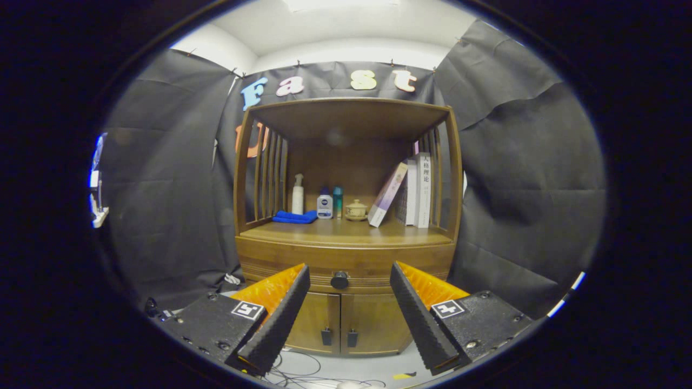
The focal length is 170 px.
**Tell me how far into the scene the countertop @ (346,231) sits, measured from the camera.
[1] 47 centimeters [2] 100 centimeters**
1

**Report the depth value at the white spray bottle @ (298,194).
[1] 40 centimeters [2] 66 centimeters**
2

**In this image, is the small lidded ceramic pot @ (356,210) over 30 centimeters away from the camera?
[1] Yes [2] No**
1

